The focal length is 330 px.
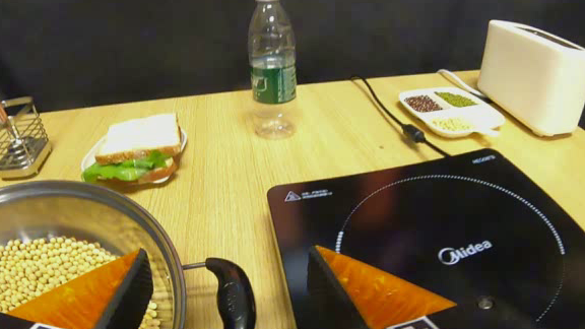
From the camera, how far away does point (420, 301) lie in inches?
3.80

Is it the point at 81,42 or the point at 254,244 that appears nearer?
the point at 254,244

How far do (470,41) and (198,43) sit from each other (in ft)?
2.203

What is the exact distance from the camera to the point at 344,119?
1.777 ft

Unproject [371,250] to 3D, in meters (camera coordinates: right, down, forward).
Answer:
(0.058, 0.068, 0.227)

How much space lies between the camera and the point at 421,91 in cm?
59.3

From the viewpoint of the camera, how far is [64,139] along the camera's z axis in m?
0.505

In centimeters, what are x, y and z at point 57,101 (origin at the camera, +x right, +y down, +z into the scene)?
(-54.3, -16.6, 62.8)

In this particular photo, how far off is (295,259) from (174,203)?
198 millimetres

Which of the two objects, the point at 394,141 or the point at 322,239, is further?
the point at 394,141

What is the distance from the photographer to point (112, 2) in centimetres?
52.8

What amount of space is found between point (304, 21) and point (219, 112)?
0.279 meters

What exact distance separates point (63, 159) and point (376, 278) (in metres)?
0.518

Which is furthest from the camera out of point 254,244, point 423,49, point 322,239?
point 423,49

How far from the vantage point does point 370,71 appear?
0.728 meters

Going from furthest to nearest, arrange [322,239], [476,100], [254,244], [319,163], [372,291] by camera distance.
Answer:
[476,100], [319,163], [254,244], [322,239], [372,291]

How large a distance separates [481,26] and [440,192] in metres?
0.694

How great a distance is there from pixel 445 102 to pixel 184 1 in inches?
21.15

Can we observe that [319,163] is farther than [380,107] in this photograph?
No

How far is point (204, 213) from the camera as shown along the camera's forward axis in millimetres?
353

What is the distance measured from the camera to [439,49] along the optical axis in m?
0.719

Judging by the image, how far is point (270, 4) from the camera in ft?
1.252

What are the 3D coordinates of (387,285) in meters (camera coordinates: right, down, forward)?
(0.036, 0.049, 0.110)
